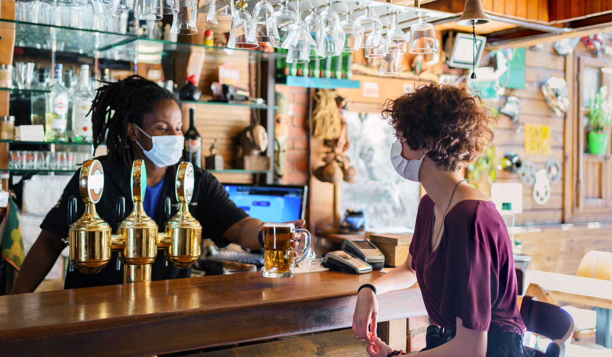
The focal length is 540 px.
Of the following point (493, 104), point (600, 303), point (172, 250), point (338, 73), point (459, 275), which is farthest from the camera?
point (493, 104)

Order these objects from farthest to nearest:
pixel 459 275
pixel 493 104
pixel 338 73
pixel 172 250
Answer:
pixel 493 104, pixel 338 73, pixel 172 250, pixel 459 275

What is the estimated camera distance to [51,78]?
9.14ft

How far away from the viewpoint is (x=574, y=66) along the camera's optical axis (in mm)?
5409

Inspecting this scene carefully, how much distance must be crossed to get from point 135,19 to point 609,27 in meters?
3.08

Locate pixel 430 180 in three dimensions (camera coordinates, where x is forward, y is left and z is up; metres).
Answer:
(1.49, -0.34, -0.01)

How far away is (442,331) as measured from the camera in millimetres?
1435

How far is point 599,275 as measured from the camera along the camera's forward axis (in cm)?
380

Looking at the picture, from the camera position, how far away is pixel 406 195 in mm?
4377

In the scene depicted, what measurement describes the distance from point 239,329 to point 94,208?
0.48 meters

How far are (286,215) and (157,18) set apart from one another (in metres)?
1.58

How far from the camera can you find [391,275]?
1618 mm

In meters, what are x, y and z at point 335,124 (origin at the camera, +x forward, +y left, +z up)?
(3.88, -0.21, 0.39)

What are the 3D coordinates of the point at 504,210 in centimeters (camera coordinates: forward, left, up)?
(393, -143, -23)

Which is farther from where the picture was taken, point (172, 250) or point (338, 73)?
point (338, 73)

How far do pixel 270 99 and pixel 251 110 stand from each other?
16cm

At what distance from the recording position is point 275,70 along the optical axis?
11.6 feet

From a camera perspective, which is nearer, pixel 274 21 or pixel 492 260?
pixel 492 260

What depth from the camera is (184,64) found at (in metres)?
3.14

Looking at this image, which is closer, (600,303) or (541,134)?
(600,303)

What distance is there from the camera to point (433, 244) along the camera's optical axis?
1496 mm

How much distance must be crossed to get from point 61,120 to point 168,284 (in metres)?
1.56

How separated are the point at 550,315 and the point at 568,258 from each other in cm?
413
